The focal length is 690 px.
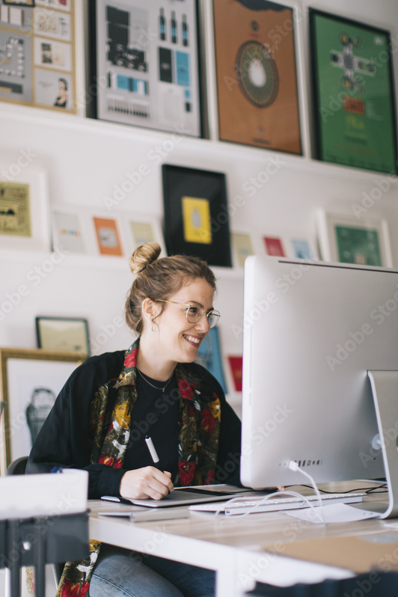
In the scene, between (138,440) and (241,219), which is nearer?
(138,440)

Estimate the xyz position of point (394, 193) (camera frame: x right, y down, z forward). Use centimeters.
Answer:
(99, -53, 356)

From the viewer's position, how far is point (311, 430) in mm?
1248

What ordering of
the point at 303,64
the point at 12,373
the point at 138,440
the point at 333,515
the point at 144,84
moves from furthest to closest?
the point at 303,64 → the point at 144,84 → the point at 12,373 → the point at 138,440 → the point at 333,515

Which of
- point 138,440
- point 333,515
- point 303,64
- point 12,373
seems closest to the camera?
point 333,515

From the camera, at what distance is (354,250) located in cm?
330

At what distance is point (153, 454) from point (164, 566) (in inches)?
9.6

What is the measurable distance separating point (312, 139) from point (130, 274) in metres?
1.22

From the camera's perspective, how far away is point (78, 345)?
255 centimetres

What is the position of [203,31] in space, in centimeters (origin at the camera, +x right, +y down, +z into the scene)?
(2, -117, 307)

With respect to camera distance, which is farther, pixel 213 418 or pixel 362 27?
pixel 362 27

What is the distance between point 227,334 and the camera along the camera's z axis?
2947 millimetres

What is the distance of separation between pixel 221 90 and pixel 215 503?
2149mm

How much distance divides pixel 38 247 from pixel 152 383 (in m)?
0.91

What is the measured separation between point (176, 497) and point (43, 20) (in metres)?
1.97

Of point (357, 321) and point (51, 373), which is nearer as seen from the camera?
point (357, 321)

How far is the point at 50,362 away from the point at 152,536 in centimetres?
145

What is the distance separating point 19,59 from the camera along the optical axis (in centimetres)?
256

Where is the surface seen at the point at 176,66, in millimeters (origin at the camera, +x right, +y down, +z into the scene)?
(-93, -973, 2953)

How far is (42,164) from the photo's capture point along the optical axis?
2613mm

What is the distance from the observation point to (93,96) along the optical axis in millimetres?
2730

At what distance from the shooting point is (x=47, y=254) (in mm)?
2503

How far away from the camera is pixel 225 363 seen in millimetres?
2897
